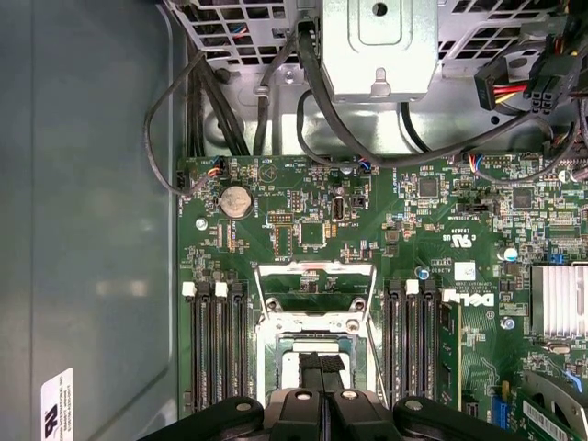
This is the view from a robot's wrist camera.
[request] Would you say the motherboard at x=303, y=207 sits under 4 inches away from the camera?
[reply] No
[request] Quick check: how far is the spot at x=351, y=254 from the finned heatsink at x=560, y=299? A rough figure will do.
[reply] 5 inches
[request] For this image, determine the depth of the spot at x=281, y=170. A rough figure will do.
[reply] 9 inches
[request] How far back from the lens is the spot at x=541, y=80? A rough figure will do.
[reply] 6 inches
